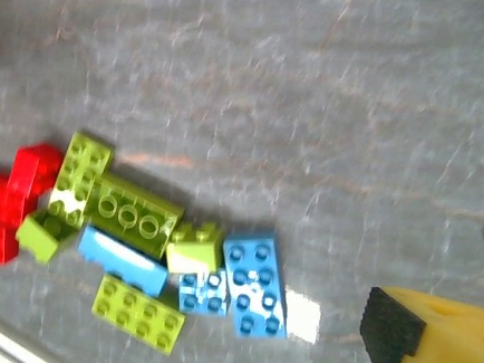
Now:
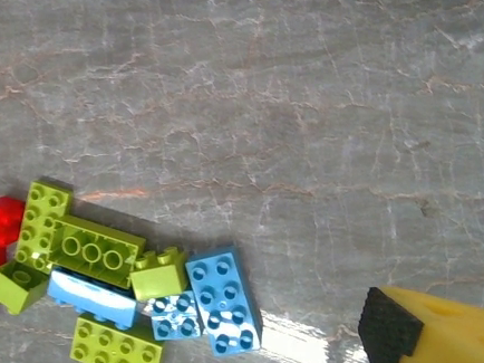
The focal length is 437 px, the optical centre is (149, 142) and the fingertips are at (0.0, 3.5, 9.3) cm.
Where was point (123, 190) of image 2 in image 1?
[167, 157]
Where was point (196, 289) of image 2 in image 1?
[230, 270]
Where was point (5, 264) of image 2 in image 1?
[36, 211]
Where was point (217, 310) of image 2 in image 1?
[248, 293]
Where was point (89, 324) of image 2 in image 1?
[115, 285]
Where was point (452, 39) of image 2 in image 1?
out of view
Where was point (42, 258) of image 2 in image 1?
[76, 213]
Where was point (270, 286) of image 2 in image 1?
[304, 277]
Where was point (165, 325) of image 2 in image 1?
[192, 299]
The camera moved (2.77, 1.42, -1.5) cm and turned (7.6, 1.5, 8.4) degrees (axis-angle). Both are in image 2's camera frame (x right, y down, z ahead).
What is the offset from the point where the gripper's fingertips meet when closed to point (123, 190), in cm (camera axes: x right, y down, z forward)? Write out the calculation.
Match in image 1: (167, 157)
Lens distortion: small
With the camera's turn undone = (167, 157) rotated by (-7.6, -1.5, -8.4) degrees = (162, 213)
Shift in x = 162 − 123 = 39 px
Pixels from centre = 162 − 149 = 13 px
Depth = (focal length × move right − pixels from centre × move ahead) ÷ shift = (437 × 2.77 − 13 × (-1.5)) ÷ 39 = (1210.49 − (-19.5)) ÷ 39 = 1229.99 ÷ 39 = 31.5 cm
Right of the camera = (x − centre x) × depth ÷ focal length = (123 − 149) × 31.5 ÷ 437 = -1.9 cm
Down from the camera = (y − centre y) × depth ÷ focal length = (190 − 142) × 31.5 ÷ 437 = 3.5 cm
Offset = (right, down, depth) − fingertips = (-1.9, 3.5, 31.5) − (0.0, 3.5, 9.3) = (-1.9, 0.0, 22.2) cm
Between the fingers? no
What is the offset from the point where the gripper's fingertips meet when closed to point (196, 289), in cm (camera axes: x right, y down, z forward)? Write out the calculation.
Match in image 1: (230, 270)
Lens distortion: small
With the camera's turn undone = (230, 270) rotated by (-7.6, -1.5, -8.4) degrees = (245, 322)
Shift in x = 245 − 196 = 49 px
Pixels from centre = 245 − 149 = 96 px
Depth = (focal length × move right − pixels from centre × move ahead) ÷ shift = (437 × 2.77 − 96 × (-1.5)) ÷ 49 = (1210.49 − (-144)) ÷ 49 = 1354.49 ÷ 49 = 27.6 cm
Right of the camera = (x − centre x) × depth ÷ focal length = (196 − 149) × 27.6 ÷ 437 = 3.0 cm
Down from the camera = (y − centre y) × depth ÷ focal length = (289 − 142) × 27.6 ÷ 437 = 9.3 cm
Offset = (right, down, depth) − fingertips = (3.0, 9.3, 27.6) − (0.0, 3.5, 9.3) = (3.0, 5.8, 18.3) cm
Between the fingers? no
